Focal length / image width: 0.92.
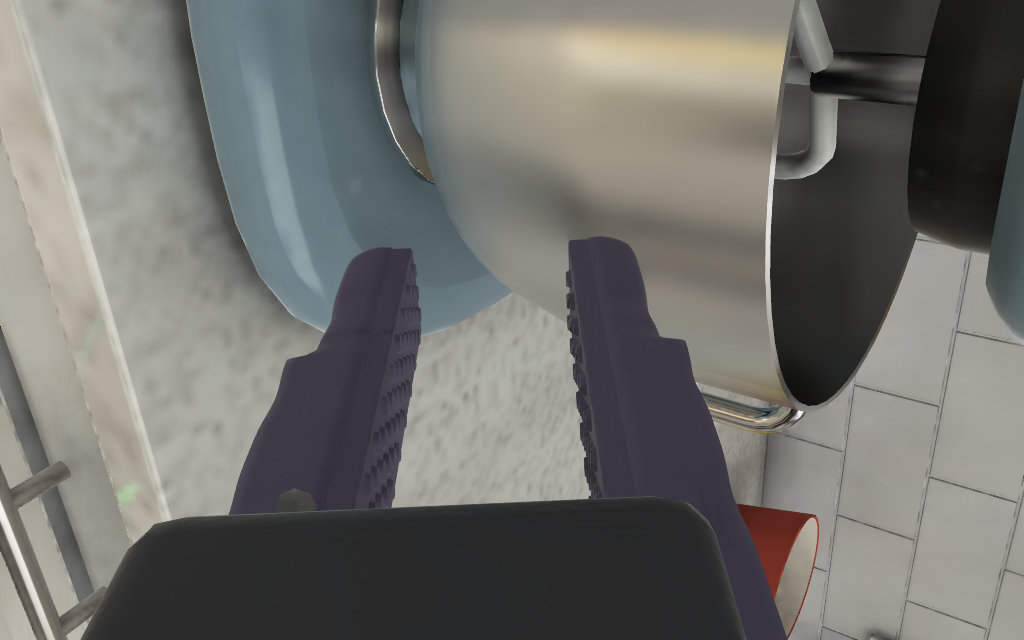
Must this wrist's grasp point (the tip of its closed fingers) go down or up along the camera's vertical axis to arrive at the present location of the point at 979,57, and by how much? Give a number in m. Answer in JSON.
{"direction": "up", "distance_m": 0.056}

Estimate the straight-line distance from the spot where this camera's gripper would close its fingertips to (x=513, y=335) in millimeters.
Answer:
334

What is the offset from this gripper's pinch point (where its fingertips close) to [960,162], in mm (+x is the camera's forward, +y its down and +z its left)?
(64, -33, -113)

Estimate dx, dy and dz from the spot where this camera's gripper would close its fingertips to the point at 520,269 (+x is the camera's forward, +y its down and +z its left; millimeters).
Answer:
(109, -9, -6)

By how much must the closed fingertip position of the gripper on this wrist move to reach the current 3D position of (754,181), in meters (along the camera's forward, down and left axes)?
(0.036, -0.024, -0.056)

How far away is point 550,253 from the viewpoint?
0.837ft

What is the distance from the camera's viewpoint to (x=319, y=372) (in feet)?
0.415

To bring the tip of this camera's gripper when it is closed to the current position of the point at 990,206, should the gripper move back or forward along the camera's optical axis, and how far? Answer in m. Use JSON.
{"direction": "forward", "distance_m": 0.068}

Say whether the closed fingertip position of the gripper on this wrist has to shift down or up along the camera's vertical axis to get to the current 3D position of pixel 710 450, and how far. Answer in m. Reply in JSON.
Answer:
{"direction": "down", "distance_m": 0.021}

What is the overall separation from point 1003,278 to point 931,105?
46 mm

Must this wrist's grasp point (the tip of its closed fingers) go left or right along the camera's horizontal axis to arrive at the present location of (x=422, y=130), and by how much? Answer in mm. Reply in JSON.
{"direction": "left", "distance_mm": 23}

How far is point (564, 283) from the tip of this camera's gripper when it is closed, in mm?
95

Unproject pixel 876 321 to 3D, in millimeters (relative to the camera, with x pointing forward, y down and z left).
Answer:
(340, 1, -131)

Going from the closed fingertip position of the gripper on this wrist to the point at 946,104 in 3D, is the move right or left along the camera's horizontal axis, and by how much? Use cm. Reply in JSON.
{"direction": "right", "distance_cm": 10.8}

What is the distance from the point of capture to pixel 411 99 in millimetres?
321

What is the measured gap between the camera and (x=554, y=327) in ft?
1.764

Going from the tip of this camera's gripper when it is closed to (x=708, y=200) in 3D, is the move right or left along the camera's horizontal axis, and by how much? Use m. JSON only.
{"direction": "right", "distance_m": 0.047}

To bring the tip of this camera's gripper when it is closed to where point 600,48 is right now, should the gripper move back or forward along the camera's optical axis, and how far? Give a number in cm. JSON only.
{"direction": "forward", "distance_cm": 4.7}

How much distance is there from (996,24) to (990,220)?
0.048 metres

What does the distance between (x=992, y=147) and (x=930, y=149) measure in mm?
15
